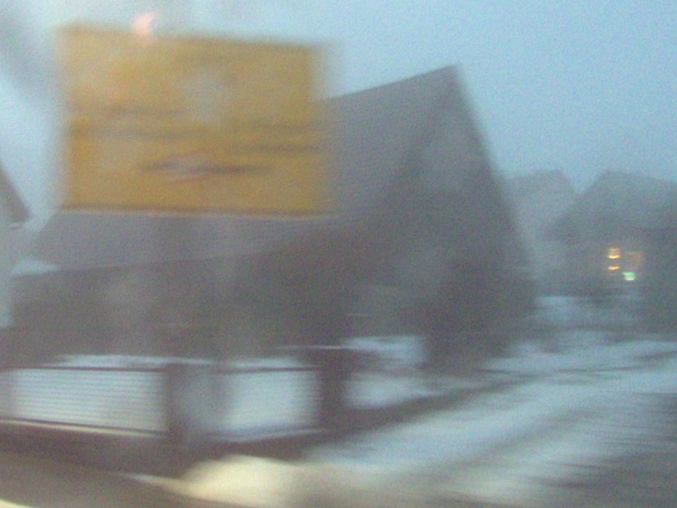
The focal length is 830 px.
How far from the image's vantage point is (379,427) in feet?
31.9

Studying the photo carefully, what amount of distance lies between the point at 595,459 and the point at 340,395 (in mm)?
2520

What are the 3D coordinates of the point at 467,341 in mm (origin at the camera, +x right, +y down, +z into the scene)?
(1746, 1210, 12138)

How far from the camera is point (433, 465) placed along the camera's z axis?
8.37 m

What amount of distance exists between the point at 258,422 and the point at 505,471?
255 cm

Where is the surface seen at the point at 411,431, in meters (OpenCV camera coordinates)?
(0.81, 2.00, 9.77)

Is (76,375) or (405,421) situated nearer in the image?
(405,421)

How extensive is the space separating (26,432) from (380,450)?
12.8ft

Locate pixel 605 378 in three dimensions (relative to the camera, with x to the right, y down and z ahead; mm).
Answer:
(3767, 1786, 12839)

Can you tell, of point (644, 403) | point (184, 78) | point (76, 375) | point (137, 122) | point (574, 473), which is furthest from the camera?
point (76, 375)

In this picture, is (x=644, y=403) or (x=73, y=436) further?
(x=644, y=403)

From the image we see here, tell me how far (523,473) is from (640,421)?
2771mm

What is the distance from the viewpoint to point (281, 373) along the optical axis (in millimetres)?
12690

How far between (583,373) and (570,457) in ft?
17.7

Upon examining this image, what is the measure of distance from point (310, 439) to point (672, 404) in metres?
4.91

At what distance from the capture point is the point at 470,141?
339 centimetres

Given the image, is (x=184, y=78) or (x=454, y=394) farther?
(x=454, y=394)

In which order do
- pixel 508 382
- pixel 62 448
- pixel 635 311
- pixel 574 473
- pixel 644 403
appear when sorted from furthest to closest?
pixel 635 311, pixel 508 382, pixel 644 403, pixel 62 448, pixel 574 473

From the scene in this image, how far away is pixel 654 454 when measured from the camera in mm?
7696

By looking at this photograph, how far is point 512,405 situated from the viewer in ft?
36.9

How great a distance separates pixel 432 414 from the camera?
34.6ft

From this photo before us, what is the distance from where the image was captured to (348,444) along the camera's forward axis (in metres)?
9.03

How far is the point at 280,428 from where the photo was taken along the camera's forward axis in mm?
7882
